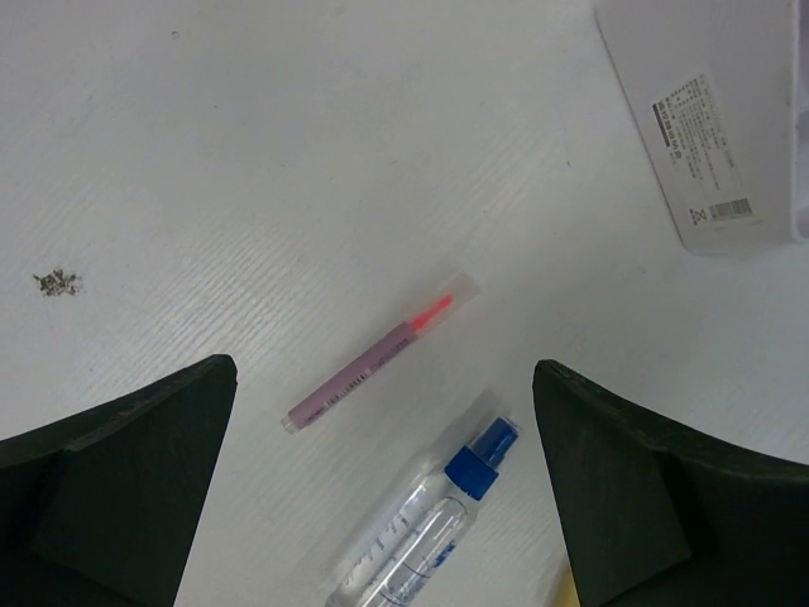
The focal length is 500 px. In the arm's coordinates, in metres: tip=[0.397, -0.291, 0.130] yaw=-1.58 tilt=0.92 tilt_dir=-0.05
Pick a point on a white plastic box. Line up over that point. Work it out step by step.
White plastic box: at (712, 70)
Where the gripper would land: (377, 352)
Offset right in the image: about 0.130 m
Offset up in the image: about 0.114 m
Image right, in the arm's axes = (cos(yaw), sin(yaw)) = (cos(-1.58), sin(-1.58)) = (-0.009, -1.000)
Image up, in the arm's axes = (-sin(yaw), cos(yaw)) = (1.000, -0.009)
Move = offset right * image right + offset up * image up = 0.130 * (-0.009, -1.000) + 0.114 * (1.000, -0.009) = (0.113, -0.131) m
Goal = tip + move = (0.397, -0.291) + (0.113, -0.131) = (0.510, -0.422) m
Distance to move = sqrt(0.113^2 + (-0.131)^2) = 0.173 m
Lined up to begin with (within 0.02 m)? 0.173 >= 0.02, so no
